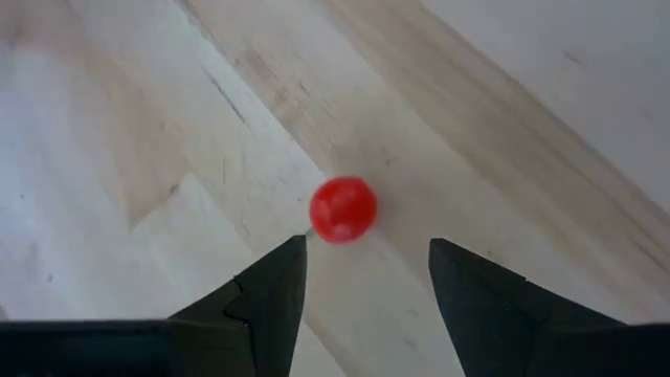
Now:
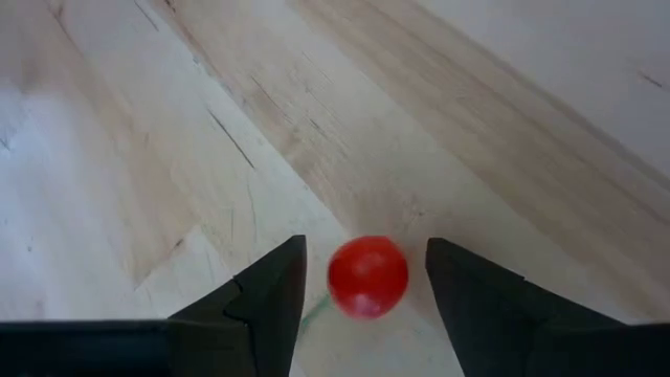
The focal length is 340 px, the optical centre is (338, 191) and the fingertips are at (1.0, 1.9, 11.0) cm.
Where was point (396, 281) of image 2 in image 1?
[367, 210]
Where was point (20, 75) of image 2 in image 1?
[10, 32]
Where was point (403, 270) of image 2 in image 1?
[373, 204]
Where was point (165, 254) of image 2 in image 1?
[160, 199]
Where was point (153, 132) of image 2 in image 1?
[147, 87]
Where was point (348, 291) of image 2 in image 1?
[326, 222]
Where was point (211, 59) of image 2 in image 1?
[207, 23]
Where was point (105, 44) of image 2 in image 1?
[101, 6]
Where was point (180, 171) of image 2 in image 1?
[175, 123]
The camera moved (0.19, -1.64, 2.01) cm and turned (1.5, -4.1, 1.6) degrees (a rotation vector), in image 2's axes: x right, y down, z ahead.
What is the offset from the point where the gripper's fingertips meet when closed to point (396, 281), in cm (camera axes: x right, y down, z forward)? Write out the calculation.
Same point in image 1: (367, 210)
Lens distortion: small
Without the rotation = (367, 210) rotated by (-1.5, 4.1, -1.6) degrees = (392, 218)
Parallax in y = 218 - 281 = -63 px
Pixels from centre = 218 - 191 = 27 px
Depth = (focal length * move down - pixels from centre * move ahead) / parallax = (340 * (-1.64) - 27 * 2.01) / (-63) = (-557.6 - 54.27) / (-63) = -611.87 / (-63) = 9.7 cm
Right of the camera = (x - centre x) * depth / focal length = (396 - 338) * 9.7 / 340 = 1.7 cm
Down from the camera = (y - centre y) * depth / focal length = (281 - 191) * 9.7 / 340 = 2.6 cm
From the fingertips = (right, down, depth) - fingertips = (1.7, 2.6, 9.7) - (1.0, 1.9, 11.0) = (0.7, 0.7, -1.3) cm
Is that point where the fingertips would close? yes
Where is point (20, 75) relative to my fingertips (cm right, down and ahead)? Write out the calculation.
Same point in image 1: (10, 32)
Lens distortion: small
Without the rotation = (10, 32) rotated by (-1.5, 4.1, -1.6) degrees = (53, 60)
Parallax in x = 53 - 20 = 33 px
Pixels from centre = 53 - 338 = -285 px
Depth = (focal length * move right - pixels from centre * move ahead) / parallax = (340 * 0.19 - (-285) * 2.01) / 33 = (64.6 - (-572.85)) / 33 = 637.45 / 33 = 19.3 cm
Right of the camera ~ -18.3 cm
Down from the camera ~ -6.6 cm
From the fingertips = (right, down, depth) - fingertips = (-18.3, -6.6, 19.3) - (1.0, 1.9, 11.0) = (-19.3, -8.5, 8.3) cm
Is that point where the fingertips would close? no
